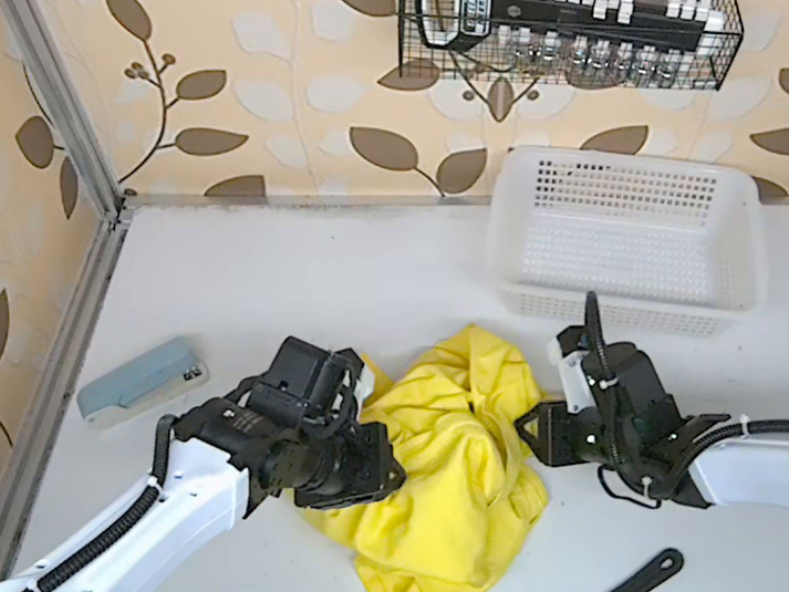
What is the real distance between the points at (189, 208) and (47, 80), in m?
0.258
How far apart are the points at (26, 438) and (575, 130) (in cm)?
84.4
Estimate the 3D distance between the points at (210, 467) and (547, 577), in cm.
45.7
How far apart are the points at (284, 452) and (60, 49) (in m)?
0.743
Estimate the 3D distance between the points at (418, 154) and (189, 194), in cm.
36.5
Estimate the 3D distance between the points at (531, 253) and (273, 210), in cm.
39.4
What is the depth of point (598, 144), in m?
1.182
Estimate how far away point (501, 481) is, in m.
0.829
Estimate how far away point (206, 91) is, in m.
1.120
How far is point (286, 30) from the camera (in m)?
1.038
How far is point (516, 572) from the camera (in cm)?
88.4
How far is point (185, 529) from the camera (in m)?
0.526
